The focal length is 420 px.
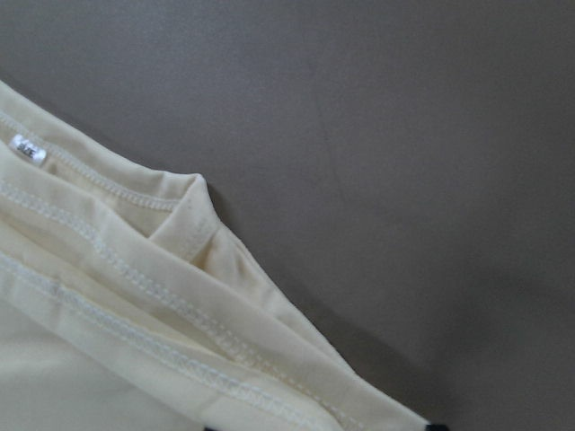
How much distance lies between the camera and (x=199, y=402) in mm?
153

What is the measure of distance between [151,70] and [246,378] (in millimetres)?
134

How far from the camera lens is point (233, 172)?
0.559ft

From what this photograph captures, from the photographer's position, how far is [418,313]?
0.503 ft

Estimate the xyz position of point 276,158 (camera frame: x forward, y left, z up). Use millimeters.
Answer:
(168, 5, 22)

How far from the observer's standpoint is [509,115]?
0.501 feet

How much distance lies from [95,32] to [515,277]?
0.202 metres

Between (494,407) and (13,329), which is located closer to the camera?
(494,407)

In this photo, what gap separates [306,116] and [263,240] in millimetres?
53

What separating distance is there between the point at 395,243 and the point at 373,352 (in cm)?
4.1

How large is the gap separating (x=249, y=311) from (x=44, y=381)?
9.0cm

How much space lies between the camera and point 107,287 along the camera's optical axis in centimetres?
16.6

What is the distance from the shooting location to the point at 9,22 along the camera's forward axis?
197 millimetres

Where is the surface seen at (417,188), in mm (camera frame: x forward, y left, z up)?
(157, -49, 10)

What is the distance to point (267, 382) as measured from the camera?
0.502 feet

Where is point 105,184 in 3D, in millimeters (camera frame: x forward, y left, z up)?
(176, 78, 13)

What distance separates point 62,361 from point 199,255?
71mm

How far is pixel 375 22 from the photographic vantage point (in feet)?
0.540

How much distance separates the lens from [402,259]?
0.511 ft

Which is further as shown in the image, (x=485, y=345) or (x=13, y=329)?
(x=13, y=329)
